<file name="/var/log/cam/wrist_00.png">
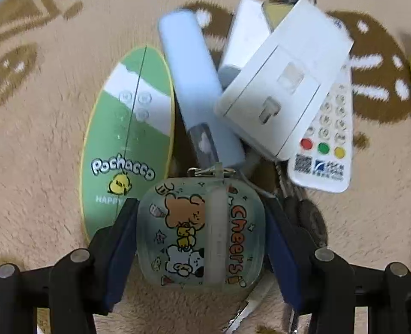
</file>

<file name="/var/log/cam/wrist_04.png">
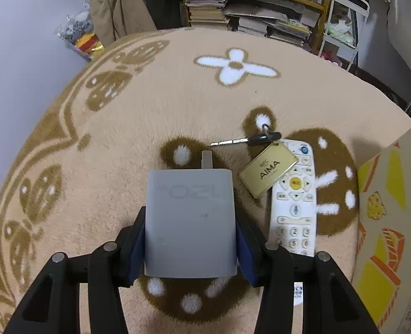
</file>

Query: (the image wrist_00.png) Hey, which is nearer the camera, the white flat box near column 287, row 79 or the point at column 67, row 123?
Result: the white flat box near column 287, row 79
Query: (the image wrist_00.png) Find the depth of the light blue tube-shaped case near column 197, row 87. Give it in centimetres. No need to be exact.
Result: approx. 15 cm
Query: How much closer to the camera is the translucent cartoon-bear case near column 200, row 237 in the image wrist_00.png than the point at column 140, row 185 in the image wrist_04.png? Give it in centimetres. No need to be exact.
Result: 6 cm
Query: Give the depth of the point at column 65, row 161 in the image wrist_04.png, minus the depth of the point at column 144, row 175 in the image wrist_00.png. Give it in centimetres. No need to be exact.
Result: 3 cm
